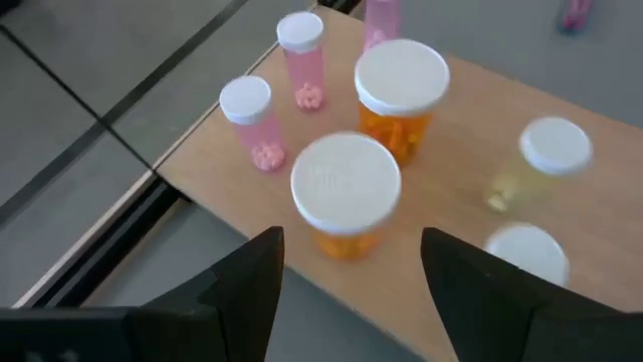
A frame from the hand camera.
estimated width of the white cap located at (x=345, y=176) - 0.044 metres.
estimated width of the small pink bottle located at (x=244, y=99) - 0.023 metres.
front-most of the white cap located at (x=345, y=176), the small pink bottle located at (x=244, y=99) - The white cap.
